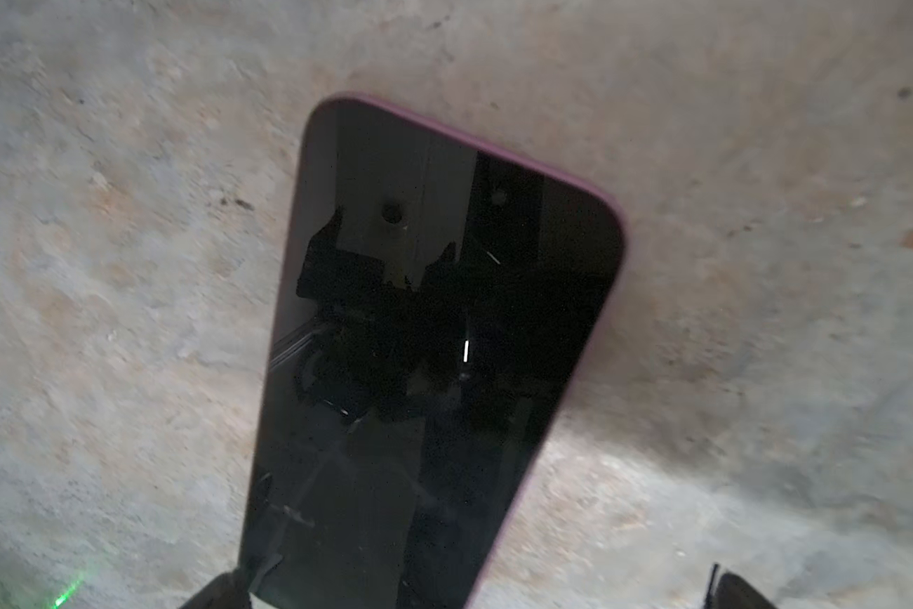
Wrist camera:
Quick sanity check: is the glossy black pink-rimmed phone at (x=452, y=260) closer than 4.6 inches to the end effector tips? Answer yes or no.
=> Yes.
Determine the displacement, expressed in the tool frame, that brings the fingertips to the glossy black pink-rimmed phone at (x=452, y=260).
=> Left: 0.1 inches, up: 2.1 inches and forward: 1.6 inches.
